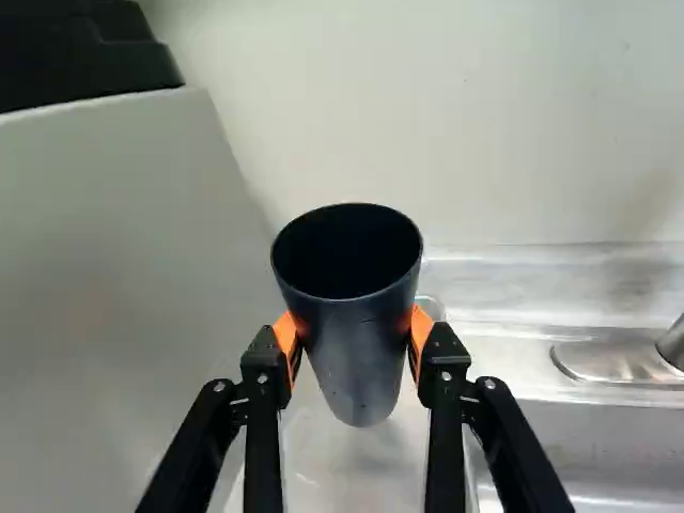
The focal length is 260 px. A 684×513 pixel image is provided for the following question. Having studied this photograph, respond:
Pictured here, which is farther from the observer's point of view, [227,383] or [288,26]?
[288,26]

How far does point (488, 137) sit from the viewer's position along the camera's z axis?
0.275 meters

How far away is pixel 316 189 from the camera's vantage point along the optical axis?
0.354 m

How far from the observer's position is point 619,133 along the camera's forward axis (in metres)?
0.248

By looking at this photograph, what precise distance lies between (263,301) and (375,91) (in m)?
0.269

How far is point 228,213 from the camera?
0.859 feet

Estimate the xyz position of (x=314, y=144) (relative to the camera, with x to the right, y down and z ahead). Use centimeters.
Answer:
(-4.7, -15.3, 31.9)

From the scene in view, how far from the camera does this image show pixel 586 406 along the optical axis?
0.264m

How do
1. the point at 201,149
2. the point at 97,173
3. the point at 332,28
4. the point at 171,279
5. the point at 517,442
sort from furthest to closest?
the point at 332,28 → the point at 201,149 → the point at 171,279 → the point at 97,173 → the point at 517,442

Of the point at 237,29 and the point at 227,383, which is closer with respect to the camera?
the point at 227,383

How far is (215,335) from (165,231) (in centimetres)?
10.1

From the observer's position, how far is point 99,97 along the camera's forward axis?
0.169m

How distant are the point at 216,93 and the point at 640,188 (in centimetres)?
50.1

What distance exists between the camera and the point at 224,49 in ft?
0.909

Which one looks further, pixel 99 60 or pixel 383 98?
pixel 383 98

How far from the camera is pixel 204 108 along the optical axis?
0.747ft

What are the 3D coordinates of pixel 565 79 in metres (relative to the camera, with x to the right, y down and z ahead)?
(0.203, -0.178, 0.234)

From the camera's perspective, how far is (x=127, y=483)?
0.514 feet

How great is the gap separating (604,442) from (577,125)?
356mm

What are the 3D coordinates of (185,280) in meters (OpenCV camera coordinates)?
(-0.141, 0.012, 0.215)

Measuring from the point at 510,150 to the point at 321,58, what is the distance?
22.6 cm

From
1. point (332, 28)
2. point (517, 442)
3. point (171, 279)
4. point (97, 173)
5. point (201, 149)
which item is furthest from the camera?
point (332, 28)
